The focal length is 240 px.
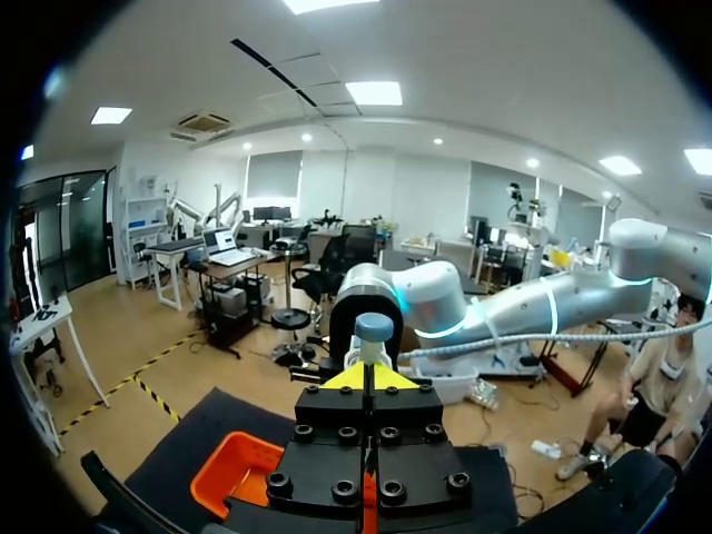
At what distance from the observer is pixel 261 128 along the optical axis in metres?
3.10

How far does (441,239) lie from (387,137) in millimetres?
2281

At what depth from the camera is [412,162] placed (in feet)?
14.46

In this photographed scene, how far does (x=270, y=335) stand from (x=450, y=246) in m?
3.85

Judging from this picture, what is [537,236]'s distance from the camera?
1540 mm

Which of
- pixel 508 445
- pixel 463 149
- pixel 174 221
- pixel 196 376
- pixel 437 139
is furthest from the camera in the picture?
pixel 463 149

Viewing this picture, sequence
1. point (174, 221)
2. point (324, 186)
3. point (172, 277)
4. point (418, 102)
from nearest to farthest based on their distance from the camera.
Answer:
point (174, 221) < point (172, 277) < point (418, 102) < point (324, 186)

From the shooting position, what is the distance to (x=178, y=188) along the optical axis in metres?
3.35

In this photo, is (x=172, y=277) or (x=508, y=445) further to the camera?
(x=172, y=277)

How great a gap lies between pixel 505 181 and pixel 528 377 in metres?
4.25

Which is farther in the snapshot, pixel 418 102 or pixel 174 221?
pixel 418 102

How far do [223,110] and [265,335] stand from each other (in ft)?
10.15

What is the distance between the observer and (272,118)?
2879 mm

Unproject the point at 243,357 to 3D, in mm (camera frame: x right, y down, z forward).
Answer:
(-1024, 653, 1673)

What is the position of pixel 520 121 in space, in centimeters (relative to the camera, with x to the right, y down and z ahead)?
(191.1, -196.5, 200.7)

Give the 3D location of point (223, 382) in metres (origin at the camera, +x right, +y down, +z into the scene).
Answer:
(-1.042, 0.749, 1.351)

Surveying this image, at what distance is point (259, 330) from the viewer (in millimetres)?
2096

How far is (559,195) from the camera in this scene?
3.94m

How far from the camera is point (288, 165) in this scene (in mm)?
4791

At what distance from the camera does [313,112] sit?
279.6 cm

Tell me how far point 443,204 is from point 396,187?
1.03 metres

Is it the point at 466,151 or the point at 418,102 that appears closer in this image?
the point at 418,102

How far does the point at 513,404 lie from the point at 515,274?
3352mm
